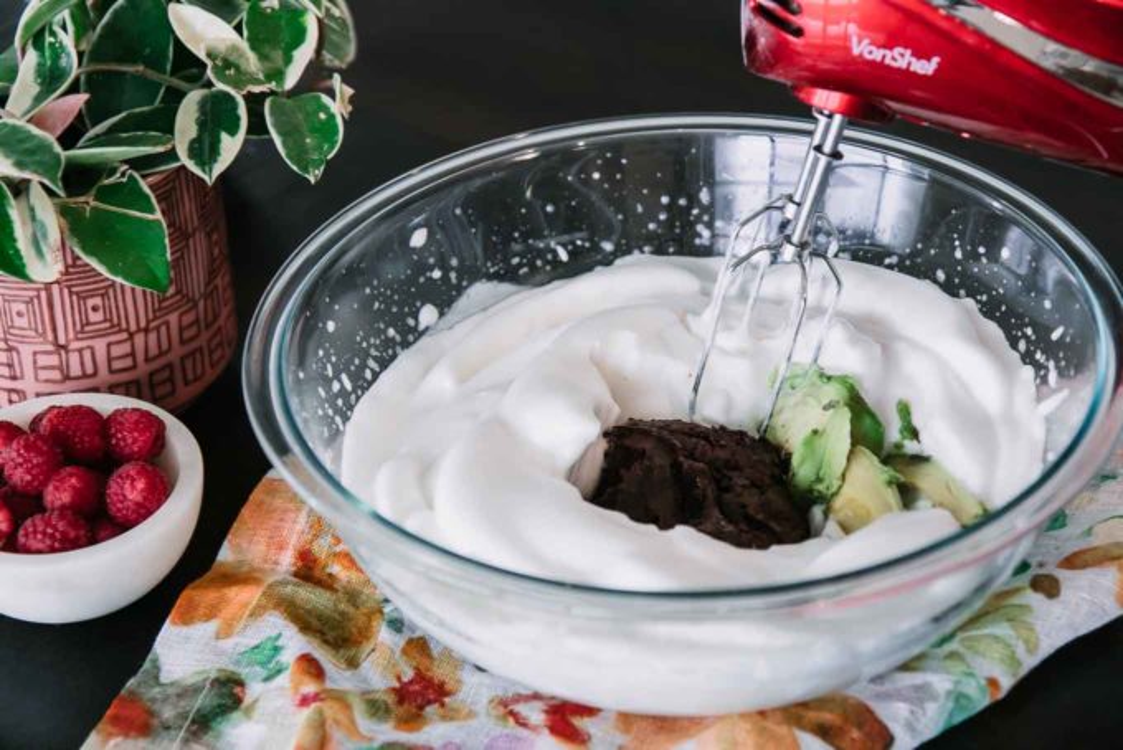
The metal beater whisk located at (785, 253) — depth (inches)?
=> 27.1 in.
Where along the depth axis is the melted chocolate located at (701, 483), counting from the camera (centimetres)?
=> 68.2 cm.
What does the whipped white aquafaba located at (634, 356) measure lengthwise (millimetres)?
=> 228 mm.
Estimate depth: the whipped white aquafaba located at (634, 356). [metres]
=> 0.735 m.
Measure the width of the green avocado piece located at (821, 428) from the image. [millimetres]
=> 37 mm.
